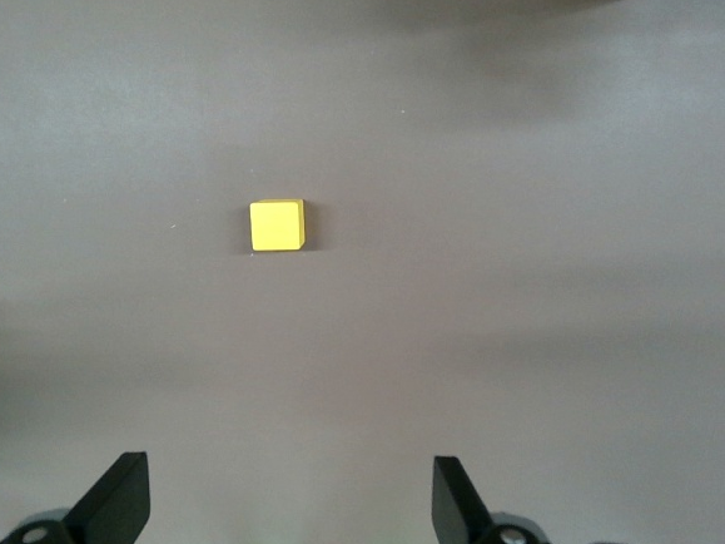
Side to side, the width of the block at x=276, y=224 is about 2.2 inches.
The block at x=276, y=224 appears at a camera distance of 19.6 inches.
